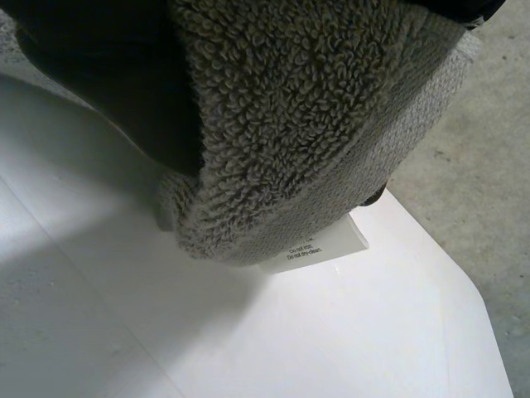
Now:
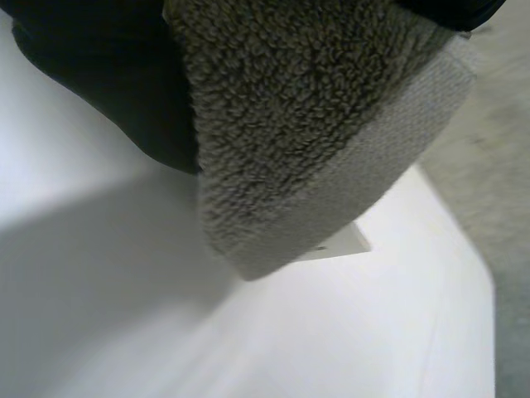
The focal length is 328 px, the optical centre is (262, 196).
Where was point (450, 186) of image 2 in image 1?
[419, 203]
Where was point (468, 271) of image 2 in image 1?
[456, 289]
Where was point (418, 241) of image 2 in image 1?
[405, 265]
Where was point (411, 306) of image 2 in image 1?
[417, 343]
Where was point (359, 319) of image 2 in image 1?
[368, 376]
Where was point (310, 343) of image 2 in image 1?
out of view
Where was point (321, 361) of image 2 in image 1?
out of view
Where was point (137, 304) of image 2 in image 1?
out of view
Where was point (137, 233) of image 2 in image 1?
[48, 321]
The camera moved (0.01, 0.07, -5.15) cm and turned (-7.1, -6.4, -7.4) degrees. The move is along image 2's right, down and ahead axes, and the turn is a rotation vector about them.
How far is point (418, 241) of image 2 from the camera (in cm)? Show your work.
In image 1: (405, 265)
Lens distortion: small
Corrected for the turn = (405, 265) rotated by (7.1, 6.4, 7.4) degrees = (439, 247)
Parallax in x = 439 − 418 = 21 px
Pixels from centre = 439 − 262 = 177 px
Depth = (focal length × move right − pixels from centre × move ahead) / parallax = (328 × 0.01 − 177 × (-5.15)) / 21 = (3.28 − (-911.55)) / 21 = 914.83 / 21 = 43.6 cm
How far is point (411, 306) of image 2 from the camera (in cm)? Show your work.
In image 1: (417, 343)
Lens distortion: small
Corrected for the turn = (417, 343) rotated by (7.1, 6.4, 7.4) degrees = (437, 324)
Parallax in x = 437 − 411 = 26 px
Pixels from centre = 437 − 262 = 175 px
Depth = (focal length × move right − pixels from centre × move ahead) / parallax = (328 × 0.01 − 175 × (-5.15)) / 26 = (3.28 − (-901.25)) / 26 = 904.53 / 26 = 34.8 cm
